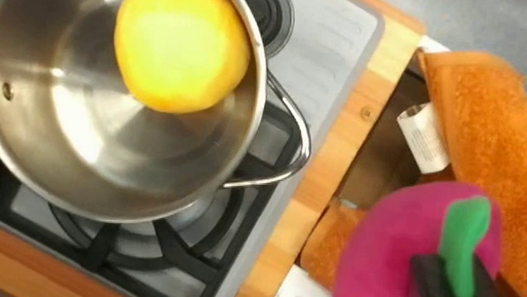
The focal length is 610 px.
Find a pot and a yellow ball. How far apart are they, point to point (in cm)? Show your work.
Pot: at (123, 163), depth ≈ 32.5 cm
Yellow ball: at (182, 46), depth ≈ 26.4 cm
Gap across the image ≈ 6.5 cm
Depth gap = 32.5 − 26.4 = 6.1 cm
Total distance = √(gap across the image² + depth gap²) = √(6.5² + 6.1²) = 8.9 cm
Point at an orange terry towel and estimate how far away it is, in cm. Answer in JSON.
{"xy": [505, 151], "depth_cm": 33.4}
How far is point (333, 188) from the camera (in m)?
0.357
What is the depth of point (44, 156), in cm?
29.1
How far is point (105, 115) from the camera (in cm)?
32.4
